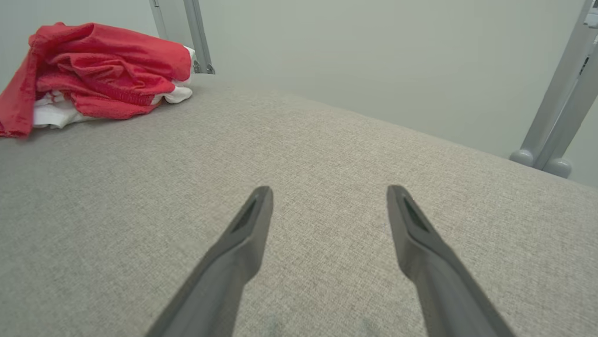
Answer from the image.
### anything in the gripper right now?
No, it's empty

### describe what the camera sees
Two open grey gripper fingers point over a speckled grey-beige surface, with crumpled red and white fabric at the upper left and metal posts against a pale wall behind.

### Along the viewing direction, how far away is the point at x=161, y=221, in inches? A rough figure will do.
Roughly 9 in

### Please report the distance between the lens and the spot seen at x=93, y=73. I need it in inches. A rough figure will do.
Roughly 14 in

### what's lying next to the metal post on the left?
A crumpled pile of red and white fabric

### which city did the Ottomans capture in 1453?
The Ottomans captured Constantinople in 1453.

